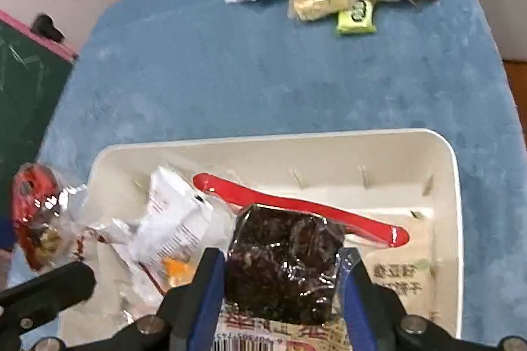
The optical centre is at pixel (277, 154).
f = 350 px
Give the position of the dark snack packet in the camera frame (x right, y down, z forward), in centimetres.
[0.2, 3.8, 11.6]
